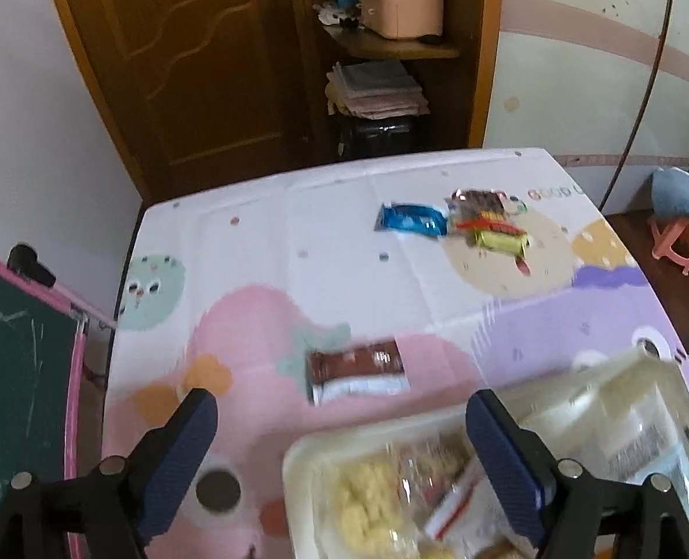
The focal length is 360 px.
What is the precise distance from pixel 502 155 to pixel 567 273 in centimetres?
23.5

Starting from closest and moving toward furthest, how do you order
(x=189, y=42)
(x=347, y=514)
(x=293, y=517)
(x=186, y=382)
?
(x=293, y=517)
(x=347, y=514)
(x=186, y=382)
(x=189, y=42)

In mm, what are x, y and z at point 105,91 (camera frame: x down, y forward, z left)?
(-779, 1051, 955)

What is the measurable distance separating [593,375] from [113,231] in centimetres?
149.5

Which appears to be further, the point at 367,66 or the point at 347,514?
the point at 367,66

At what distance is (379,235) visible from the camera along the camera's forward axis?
0.407 meters

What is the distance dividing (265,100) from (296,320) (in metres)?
1.272

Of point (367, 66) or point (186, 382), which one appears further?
point (367, 66)

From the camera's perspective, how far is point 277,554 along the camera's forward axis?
0.215 m

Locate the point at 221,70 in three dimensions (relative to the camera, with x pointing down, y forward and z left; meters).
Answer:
(-0.821, 1.159, 0.472)

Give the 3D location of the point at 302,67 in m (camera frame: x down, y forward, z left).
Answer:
(-0.844, 1.232, 0.162)

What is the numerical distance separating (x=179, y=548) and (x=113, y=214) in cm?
135.3

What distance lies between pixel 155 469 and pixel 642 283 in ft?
1.672

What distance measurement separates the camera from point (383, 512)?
0.646 feet

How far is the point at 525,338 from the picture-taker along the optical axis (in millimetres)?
315

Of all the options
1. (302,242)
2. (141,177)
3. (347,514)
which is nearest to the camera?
(347,514)

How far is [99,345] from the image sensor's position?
0.920 metres

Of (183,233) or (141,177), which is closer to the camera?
(183,233)

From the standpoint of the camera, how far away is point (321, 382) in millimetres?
293

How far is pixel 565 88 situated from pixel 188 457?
1183 mm

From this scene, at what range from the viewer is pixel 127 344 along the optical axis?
0.342m

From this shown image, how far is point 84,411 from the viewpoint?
2.405 ft

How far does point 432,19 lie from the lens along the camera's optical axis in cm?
74.9
